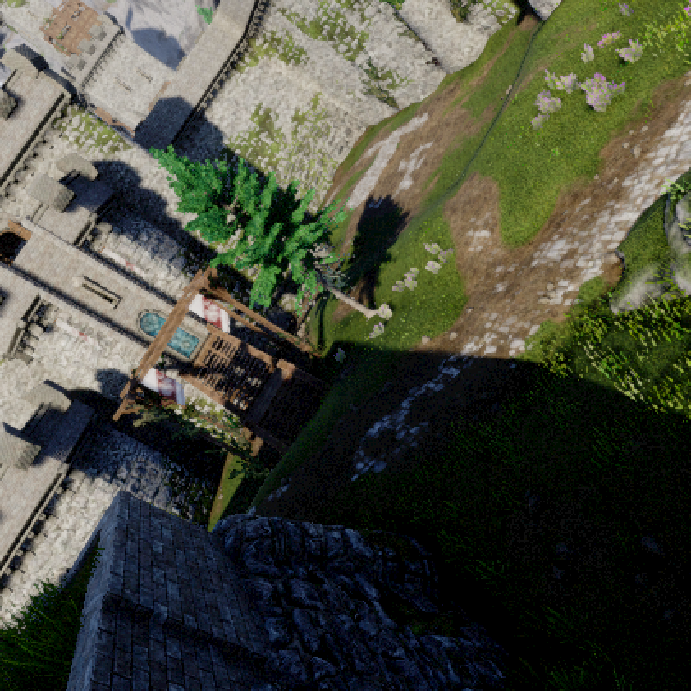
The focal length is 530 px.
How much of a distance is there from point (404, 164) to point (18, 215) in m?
24.3

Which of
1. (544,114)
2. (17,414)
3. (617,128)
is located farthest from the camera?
(17,414)

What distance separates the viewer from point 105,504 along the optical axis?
1071 inches

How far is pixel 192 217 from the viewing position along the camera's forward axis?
34.9m

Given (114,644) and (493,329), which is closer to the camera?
(114,644)

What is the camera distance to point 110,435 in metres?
29.1

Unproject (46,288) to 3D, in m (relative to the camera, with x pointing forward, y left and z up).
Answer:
(28.65, 17.02, 3.28)

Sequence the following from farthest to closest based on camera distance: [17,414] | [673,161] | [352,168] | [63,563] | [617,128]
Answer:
[352,168], [17,414], [63,563], [617,128], [673,161]

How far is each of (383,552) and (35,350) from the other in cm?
2779

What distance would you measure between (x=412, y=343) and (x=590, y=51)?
12526 mm

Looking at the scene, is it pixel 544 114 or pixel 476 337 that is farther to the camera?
pixel 544 114

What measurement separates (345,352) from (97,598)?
17624mm

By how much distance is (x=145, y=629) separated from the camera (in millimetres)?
5508

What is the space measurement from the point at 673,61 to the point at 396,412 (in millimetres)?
13310

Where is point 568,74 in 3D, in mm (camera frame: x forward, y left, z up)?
(20034, -8344, 10239)

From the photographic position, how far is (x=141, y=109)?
7223 cm

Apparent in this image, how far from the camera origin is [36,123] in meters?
30.8

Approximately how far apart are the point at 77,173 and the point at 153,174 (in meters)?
5.04

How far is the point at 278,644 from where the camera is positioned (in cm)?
673

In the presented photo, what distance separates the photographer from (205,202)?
804 inches

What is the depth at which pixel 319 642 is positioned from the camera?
6888mm

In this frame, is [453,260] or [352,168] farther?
[352,168]

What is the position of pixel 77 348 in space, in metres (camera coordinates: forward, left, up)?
(29.89, 15.78, -0.17)
